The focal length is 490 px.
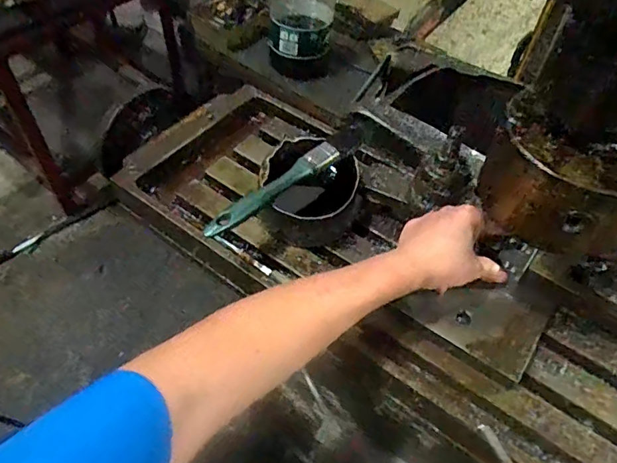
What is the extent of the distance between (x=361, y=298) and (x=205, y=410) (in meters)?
0.138

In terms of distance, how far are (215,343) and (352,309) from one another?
107 mm

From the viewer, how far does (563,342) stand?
46.4 centimetres

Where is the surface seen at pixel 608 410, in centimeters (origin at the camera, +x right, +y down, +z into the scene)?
(26.0, 15.6, 42.5)

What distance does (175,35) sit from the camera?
157.0 cm

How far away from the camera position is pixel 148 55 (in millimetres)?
2300

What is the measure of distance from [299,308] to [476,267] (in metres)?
0.182

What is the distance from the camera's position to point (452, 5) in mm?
317

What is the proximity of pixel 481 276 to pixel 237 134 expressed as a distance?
0.379 metres

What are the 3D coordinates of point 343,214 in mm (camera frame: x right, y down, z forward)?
(39, -19, 539)

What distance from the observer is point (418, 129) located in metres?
0.620

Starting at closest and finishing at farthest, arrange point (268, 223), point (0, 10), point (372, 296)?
1. point (372, 296)
2. point (268, 223)
3. point (0, 10)

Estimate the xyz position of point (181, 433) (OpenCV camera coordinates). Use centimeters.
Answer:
(-7.4, 11.8, 28.7)

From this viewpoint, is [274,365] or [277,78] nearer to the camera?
[274,365]

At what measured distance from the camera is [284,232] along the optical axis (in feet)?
1.746

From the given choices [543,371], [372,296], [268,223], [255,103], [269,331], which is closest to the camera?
[269,331]

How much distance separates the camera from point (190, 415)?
0.943 feet

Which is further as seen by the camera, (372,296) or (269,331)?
(372,296)

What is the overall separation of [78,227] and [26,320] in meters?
0.391

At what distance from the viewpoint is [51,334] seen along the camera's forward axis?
1.439m

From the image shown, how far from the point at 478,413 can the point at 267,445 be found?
1.010 ft

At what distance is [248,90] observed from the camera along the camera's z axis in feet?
2.183

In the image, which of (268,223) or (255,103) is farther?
(255,103)
